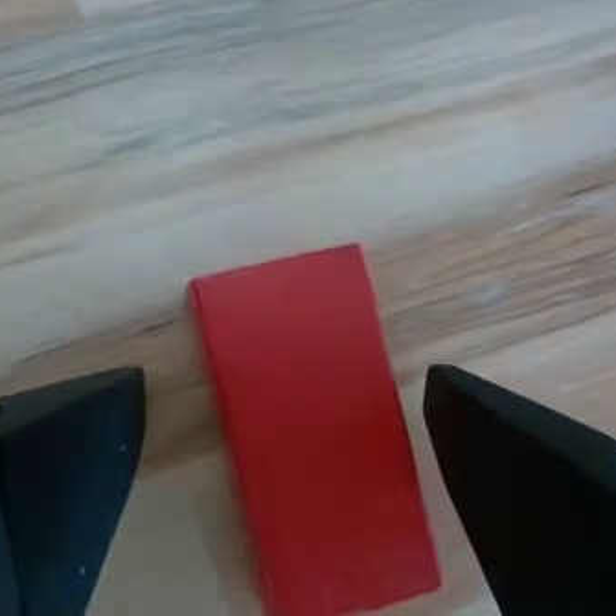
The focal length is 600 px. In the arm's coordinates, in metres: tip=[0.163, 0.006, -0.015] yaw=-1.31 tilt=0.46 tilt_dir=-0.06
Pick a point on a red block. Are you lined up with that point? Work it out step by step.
Red block: at (300, 374)
Spot straight below the gripper: (278, 394)
Gap right in the picture ≈ 0.002 m
Gap up in the picture ≈ 0.004 m
Picture right, in the arm's axes = (cos(yaw), sin(yaw)) = (cos(-1.31), sin(-1.31)) = (0.258, -0.966)
Picture up, in the arm's axes = (-sin(yaw), cos(yaw)) = (0.966, 0.258)
Move = gap right · picture right + gap up · picture up = 0.002 · (0.258, -0.966) + 0.004 · (0.966, 0.258) = (0.004, -0.001) m
Target = tip + move = (0.163, 0.006) + (0.004, -0.001) = (0.167, 0.005) m
Distance to move = √(0.004² + (-0.001)²) = 0.004 m
Lined up (within 0.02 m)? 0.004 < 0.02, so yes
